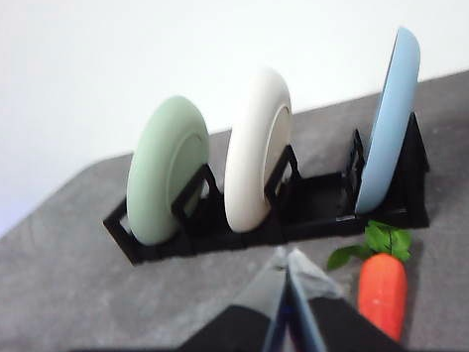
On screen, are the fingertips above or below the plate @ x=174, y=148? below
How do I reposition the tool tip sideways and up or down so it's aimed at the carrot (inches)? 3.2 to the right, 5.6 down
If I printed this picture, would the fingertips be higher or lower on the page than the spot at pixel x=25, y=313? higher
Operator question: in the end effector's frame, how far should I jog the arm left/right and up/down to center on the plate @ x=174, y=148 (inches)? 5.3 to the left, 3.4 down
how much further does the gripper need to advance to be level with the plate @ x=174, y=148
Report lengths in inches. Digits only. 15.4
